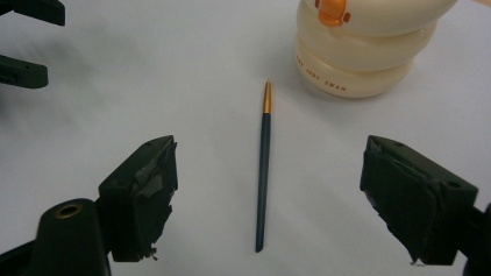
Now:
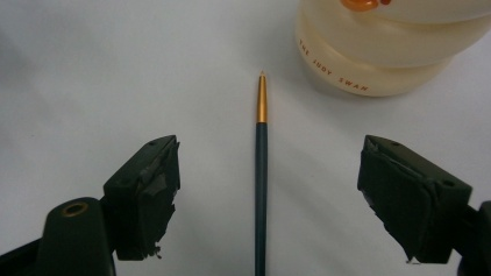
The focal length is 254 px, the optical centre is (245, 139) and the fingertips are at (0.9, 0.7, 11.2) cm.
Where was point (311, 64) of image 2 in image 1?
[305, 73]
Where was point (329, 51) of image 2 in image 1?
[315, 61]
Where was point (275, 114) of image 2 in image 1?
[277, 111]
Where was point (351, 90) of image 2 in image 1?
[336, 92]
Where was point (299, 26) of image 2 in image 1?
[296, 45]
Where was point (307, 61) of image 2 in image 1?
[302, 71]
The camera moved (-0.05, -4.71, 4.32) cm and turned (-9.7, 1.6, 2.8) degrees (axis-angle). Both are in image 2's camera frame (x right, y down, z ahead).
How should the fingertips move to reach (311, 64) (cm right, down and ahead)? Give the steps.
Same point in image 1: (305, 73)
Lens distortion: small
Without the rotation = (305, 73) rotated by (9.7, -1.6, -2.8) degrees = (296, 22)
Disparity in y = 22 − 64 = -42 px
Pixels from centre = 22 − 139 = -117 px
Depth = (focal length × move down − pixels from centre × move ahead) ÷ disparity = (254 × (-4.71) − (-117) × 4.32) ÷ (-42) = (-1196.34 − (-505.44)) ÷ (-42) = -690.9 ÷ (-42) = 16.4 cm
Right of the camera = (x − centre x) × depth ÷ focal length = (311 − 245) × 16.4 ÷ 254 = 4.3 cm
Down from the camera = (y − centre y) × depth ÷ focal length = (64 − 139) × 16.4 ÷ 254 = -4.8 cm
From the fingertips = (right, down, depth) − fingertips = (4.3, -4.8, 16.4) − (0.9, 0.7, 11.2) = (3.4, -5.5, 5.2) cm
Between the fingers? no
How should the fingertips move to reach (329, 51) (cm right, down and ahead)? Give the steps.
Same point in image 1: (315, 61)
Lens distortion: small
Without the rotation = (315, 61) rotated by (9.7, -1.6, -2.8) degrees = (307, 8)
Disparity in y = 8 − 51 = -43 px
Pixels from centre = 8 − 139 = -131 px
Depth = (focal length × move down − pixels from centre × move ahead) ÷ disparity = (254 × (-4.71) − (-131) × 4.32) ÷ (-43) = (-1196.34 − (-565.92)) ÷ (-43) = -630.42 ÷ (-43) = 14.7 cm
Right of the camera = (x − centre x) × depth ÷ focal length = (329 − 245) × 14.7 ÷ 254 = 4.9 cm
Down from the camera = (y − centre y) × depth ÷ focal length = (51 − 139) × 14.7 ÷ 254 = -5.1 cm
From the fingertips = (right, down, depth) − fingertips = (4.9, -5.1, 14.7) − (0.9, 0.7, 11.2) = (4.0, -5.8, 3.5) cm
Between the fingers? no
